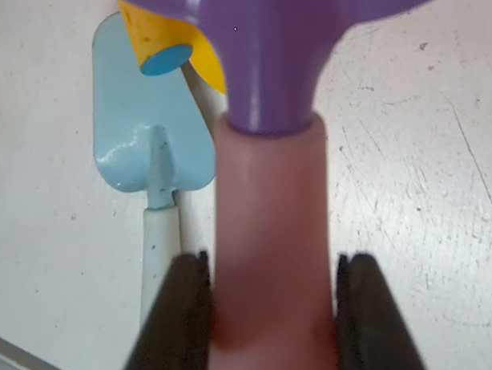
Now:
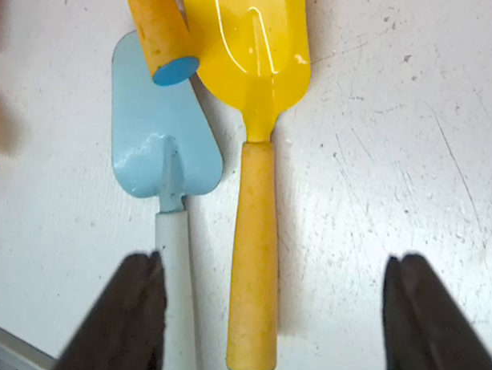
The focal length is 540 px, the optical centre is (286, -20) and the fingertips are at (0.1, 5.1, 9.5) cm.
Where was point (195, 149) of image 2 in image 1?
[187, 142]
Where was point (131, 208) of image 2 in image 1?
[115, 202]
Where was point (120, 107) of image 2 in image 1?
[103, 94]
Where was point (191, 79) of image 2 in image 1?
[182, 67]
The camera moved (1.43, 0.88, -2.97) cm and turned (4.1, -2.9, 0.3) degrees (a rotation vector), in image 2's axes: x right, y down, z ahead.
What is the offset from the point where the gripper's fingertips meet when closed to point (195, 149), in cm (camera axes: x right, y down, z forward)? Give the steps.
Same point in image 1: (187, 142)
Lens distortion: small
Without the rotation = (187, 142) rotated by (-4.1, 2.9, -0.3) degrees = (214, 184)
Disparity in y = 184 - 149 = 35 px
Pixels from centre = 184 - (-20) = 204 px
Depth = (focal length * move down - pixels from centre * move ahead) / disparity = (540 * 0.88 - 204 * (-2.97)) / 35 = (475.2 - (-605.88)) / 35 = 1081.08 / 35 = 30.9 cm
Right of the camera ~ -5.2 cm
Down from the camera ~ 9.0 cm
From the fingertips = (right, down, depth) - fingertips = (-5.2, 9.0, 30.9) - (0.1, 5.1, 9.5) = (-5.3, 3.9, 21.4) cm
Between the fingers? no
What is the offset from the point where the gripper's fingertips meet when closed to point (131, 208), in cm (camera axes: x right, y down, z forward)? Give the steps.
Same point in image 1: (115, 202)
Lens distortion: small
Without the rotation = (115, 202) rotated by (-4.1, 2.9, -0.3) degrees = (141, 246)
Disparity in y = 246 - 208 = 38 px
Pixels from centre = 246 - (-20) = 266 px
Depth = (focal length * move down - pixels from centre * move ahead) / disparity = (540 * 0.88 - 266 * (-2.97)) / 38 = (475.2 - (-790.02)) / 38 = 1265.22 / 38 = 33.3 cm
Right of the camera ~ -9.5 cm
Down from the camera ~ 13.1 cm
From the fingertips = (right, down, depth) - fingertips = (-9.5, 13.1, 33.3) - (0.1, 5.1, 9.5) = (-9.6, 8.0, 23.8) cm
Between the fingers? no
